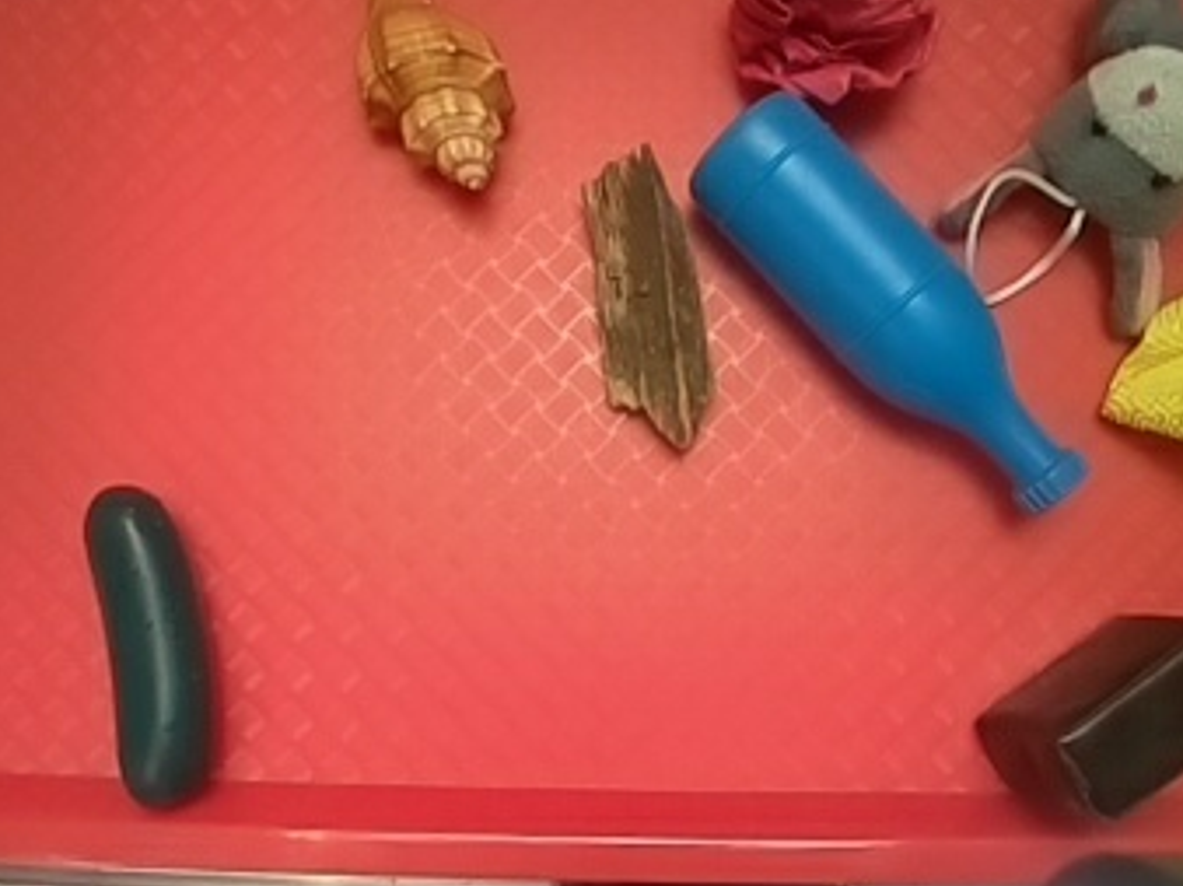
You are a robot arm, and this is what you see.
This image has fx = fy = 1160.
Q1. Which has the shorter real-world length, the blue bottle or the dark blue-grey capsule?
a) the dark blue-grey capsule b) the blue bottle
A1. a

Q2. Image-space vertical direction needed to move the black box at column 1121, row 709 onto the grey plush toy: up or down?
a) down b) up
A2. b

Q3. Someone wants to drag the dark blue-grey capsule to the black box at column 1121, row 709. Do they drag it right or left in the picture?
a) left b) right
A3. b

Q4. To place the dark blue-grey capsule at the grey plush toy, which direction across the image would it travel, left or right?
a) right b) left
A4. a

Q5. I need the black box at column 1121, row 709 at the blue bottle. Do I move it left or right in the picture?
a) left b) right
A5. a

